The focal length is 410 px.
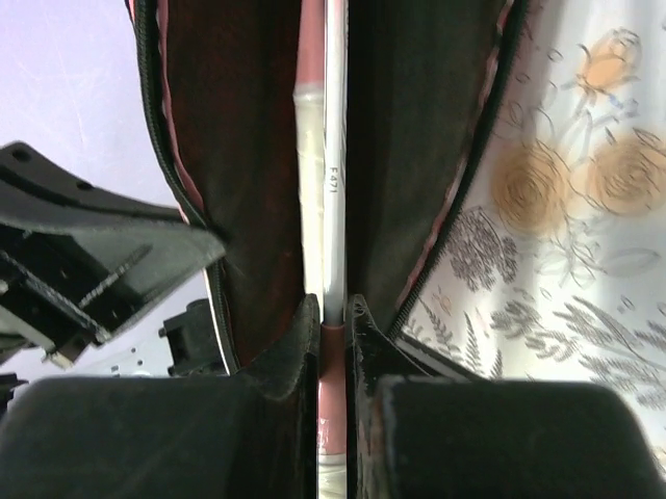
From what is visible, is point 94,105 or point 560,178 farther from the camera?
point 94,105

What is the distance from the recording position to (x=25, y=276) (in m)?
0.185

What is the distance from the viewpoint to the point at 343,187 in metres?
0.129

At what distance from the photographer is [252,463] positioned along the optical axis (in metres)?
0.046

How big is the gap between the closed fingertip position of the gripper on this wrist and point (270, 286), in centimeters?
7.0

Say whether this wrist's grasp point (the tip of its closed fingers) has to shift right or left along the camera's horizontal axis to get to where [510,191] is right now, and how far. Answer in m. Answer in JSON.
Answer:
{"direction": "right", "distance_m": 0.081}

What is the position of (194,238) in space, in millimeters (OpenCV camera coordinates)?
(-65, -7, 185)

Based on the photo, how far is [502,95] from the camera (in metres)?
0.175

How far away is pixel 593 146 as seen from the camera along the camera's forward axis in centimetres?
14.8

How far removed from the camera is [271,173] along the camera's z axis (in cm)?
18.8

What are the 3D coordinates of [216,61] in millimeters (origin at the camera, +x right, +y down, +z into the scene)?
(-46, -74, 156)

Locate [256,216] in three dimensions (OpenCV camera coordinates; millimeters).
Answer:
(-38, -17, 191)

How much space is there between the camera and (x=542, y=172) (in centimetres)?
16.9

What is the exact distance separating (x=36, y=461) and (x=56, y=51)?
31.05 inches

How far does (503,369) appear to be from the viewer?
0.215 meters

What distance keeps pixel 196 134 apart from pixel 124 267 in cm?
8.0

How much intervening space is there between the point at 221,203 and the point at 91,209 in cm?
6.8

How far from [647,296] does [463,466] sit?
15.1 cm

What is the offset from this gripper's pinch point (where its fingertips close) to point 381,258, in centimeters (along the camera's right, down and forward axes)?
(2.1, -1.7, 2.7)

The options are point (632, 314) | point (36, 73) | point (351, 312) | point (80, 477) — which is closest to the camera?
point (80, 477)

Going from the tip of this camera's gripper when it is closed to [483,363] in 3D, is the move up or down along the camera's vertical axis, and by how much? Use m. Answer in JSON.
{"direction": "down", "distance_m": 0.042}

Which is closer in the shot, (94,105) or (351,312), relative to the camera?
(351,312)

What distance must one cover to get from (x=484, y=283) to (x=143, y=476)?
0.206 meters

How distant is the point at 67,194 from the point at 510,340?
0.755ft

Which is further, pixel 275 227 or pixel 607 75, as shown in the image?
pixel 275 227

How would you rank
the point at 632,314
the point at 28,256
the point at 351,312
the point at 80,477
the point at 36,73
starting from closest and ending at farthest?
1. the point at 80,477
2. the point at 351,312
3. the point at 632,314
4. the point at 28,256
5. the point at 36,73

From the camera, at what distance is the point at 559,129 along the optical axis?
0.519ft
